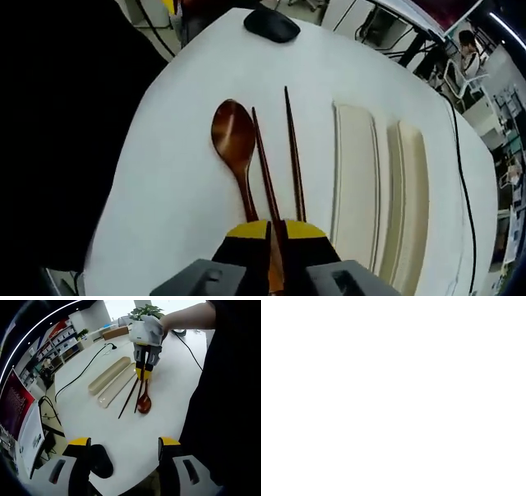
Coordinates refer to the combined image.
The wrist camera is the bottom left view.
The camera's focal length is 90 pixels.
Is it the case that the point at 138,350 is closer to the camera than the black mouse near 100,461? Yes or no?
no

Which one is less deep in the scene, the spoon near 143,403 or the point at 175,437?
the point at 175,437

Along the optical axis, what's the offset from the point at 140,430 to the point at 76,412 (millimeters)?
86 mm

Let me check the distance from the black mouse near 100,461 to the spoon near 143,403. I need it in millimeters.
194 mm

Of the point at 137,351 and the point at 159,349, which sits deeper in the scene?
the point at 137,351

At what distance from the camera does the point at 125,335 appear (millimeters)?
760 mm

